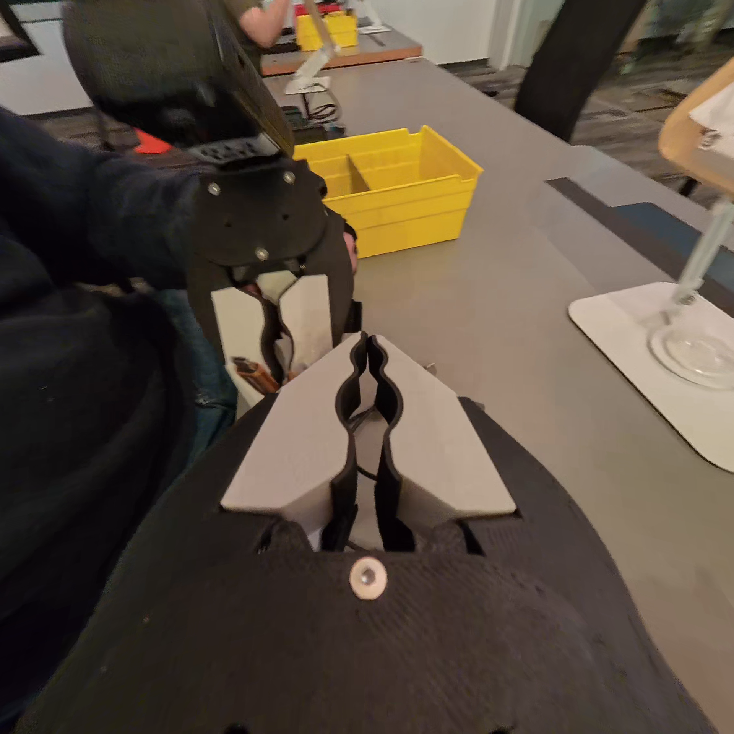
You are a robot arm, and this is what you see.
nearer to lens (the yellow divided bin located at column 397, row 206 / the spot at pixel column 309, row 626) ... the spot at pixel column 309, row 626
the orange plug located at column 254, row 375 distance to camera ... 157 mm
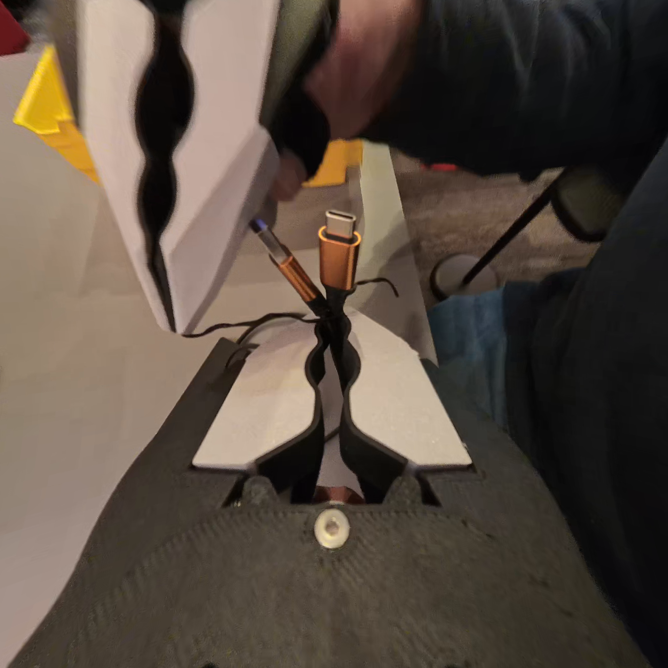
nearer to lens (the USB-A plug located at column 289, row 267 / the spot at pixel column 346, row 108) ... the USB-A plug located at column 289, row 267
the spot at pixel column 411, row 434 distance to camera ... 69 mm
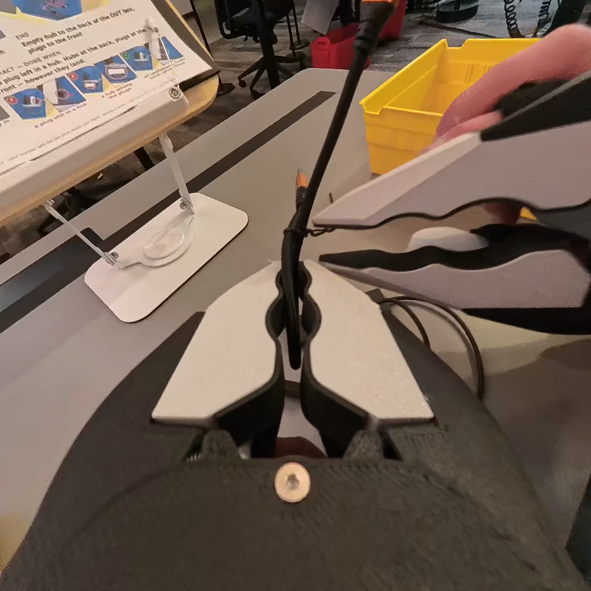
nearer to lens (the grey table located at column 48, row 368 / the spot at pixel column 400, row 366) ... the spot at pixel column 400, row 366
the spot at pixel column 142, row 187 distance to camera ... 553 mm
